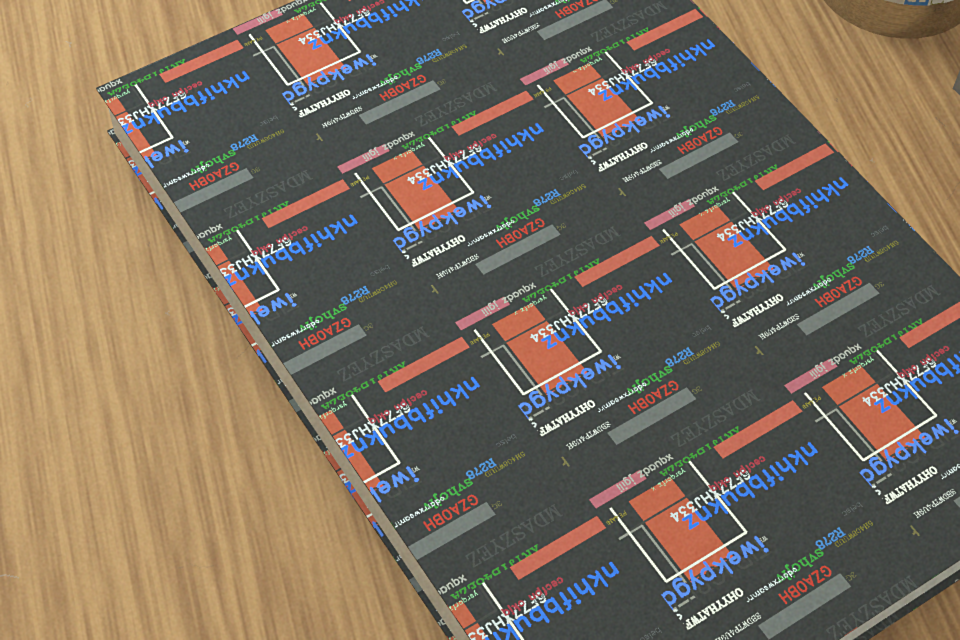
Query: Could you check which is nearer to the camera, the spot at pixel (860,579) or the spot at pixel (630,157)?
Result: the spot at pixel (860,579)
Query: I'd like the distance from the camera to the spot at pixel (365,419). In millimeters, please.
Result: approx. 420 millimetres
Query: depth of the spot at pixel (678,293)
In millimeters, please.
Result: approx. 444 millimetres
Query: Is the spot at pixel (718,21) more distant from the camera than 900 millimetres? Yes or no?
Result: no
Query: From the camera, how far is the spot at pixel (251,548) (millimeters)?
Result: approx. 422 millimetres
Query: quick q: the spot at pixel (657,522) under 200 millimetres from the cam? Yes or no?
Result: no
